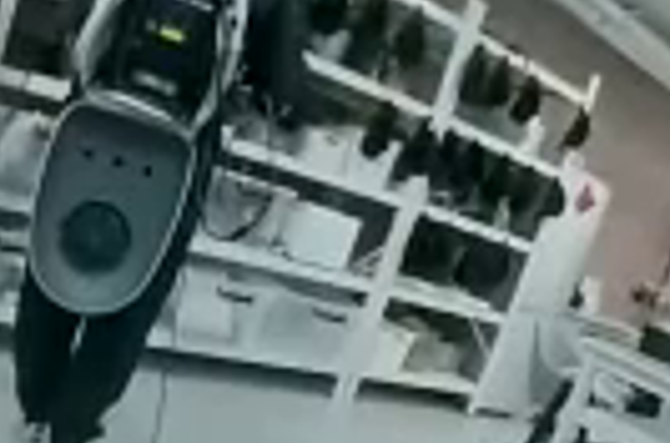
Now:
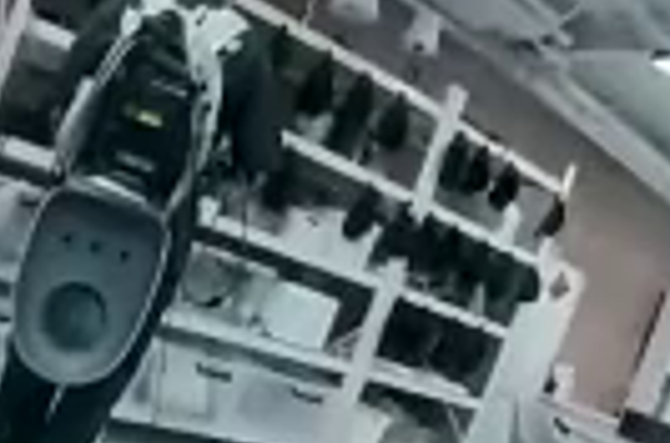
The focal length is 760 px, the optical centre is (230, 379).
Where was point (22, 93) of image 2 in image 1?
[33, 24]
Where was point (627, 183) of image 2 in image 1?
[655, 93]
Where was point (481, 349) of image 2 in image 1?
[505, 264]
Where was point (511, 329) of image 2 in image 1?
[536, 244]
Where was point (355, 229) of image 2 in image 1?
[374, 146]
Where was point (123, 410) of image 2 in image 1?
[151, 337]
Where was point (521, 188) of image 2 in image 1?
[543, 100]
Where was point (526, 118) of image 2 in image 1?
[549, 28]
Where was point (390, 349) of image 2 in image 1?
[413, 266]
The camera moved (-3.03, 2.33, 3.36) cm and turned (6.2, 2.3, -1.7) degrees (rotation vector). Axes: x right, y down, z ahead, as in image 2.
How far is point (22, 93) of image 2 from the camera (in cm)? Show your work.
Match in image 1: (33, 24)
Lens distortion: too large to triangulate
Depth by eye ≈ 272.5 cm
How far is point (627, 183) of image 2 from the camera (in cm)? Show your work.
Match in image 1: (655, 93)
Lens distortion: too large to triangulate
Depth by eye ≈ 515.6 cm
